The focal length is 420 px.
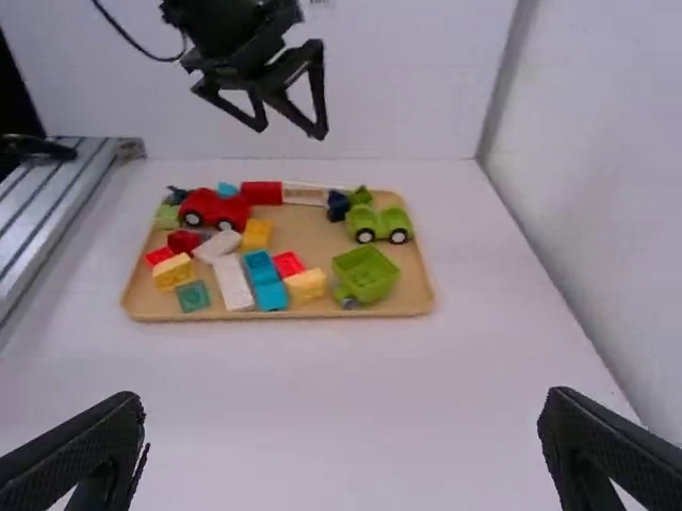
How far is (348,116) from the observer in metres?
0.75

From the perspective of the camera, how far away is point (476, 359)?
471 millimetres

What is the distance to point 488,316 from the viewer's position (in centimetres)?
52.0

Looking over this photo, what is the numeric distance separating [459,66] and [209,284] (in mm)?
545

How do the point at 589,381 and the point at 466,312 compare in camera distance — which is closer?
the point at 589,381

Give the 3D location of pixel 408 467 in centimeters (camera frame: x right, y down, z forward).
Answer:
(6.0, 18.8, 37.7)

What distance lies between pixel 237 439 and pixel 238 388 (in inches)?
2.13

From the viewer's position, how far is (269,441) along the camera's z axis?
1.274ft

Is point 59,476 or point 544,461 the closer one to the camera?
point 59,476

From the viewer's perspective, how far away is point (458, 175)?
2.566 feet

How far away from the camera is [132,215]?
636 mm

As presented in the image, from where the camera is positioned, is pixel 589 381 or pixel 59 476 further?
pixel 589 381

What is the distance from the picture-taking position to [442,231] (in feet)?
2.12

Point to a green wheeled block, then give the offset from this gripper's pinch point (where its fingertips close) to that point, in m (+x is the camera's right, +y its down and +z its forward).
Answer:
(382,223), offset (0.057, -0.090, 0.515)

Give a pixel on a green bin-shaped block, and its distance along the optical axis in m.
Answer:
(366,275), 0.527 m

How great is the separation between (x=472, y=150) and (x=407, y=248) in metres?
0.33

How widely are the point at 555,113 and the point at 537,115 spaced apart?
0.158 feet

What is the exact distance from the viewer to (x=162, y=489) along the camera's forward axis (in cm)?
35.3

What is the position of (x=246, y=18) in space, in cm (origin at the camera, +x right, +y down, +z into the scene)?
(-7.3, -18.4, 31.4)
